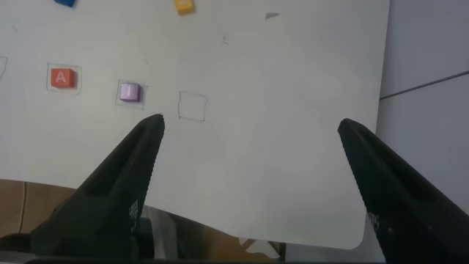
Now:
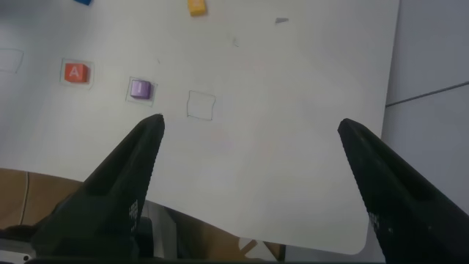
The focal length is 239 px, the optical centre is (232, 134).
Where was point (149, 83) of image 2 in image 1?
[138, 86]
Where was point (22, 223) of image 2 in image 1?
[20, 230]
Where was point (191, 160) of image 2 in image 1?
[185, 163]
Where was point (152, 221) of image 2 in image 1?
[152, 223]
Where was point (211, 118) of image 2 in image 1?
[203, 119]
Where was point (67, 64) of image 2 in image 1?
[52, 70]
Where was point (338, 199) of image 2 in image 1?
[336, 195]
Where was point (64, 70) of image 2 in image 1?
[50, 75]
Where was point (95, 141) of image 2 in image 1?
[86, 147]
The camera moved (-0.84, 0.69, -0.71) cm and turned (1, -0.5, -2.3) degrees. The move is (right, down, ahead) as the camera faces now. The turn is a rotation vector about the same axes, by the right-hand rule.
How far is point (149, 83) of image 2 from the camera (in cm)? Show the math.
Match in image 1: (138, 86)
Lens distortion: small
With the camera's turn undone = (138, 86) rotated by (-1, 0.5, 2.3) degrees = (143, 87)
Shift in x = 143 - 149 = -6 px, too small to triangulate
Estimated depth ≈ 42.5 cm
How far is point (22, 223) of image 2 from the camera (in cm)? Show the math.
Match in image 1: (20, 230)
Lens distortion: small
With the camera's turn undone = (20, 230) rotated by (-1, 0.5, 2.3) degrees = (19, 226)
Shift in x = 19 - 22 = -3 px, too small to triangulate
Estimated depth ≈ 100.5 cm
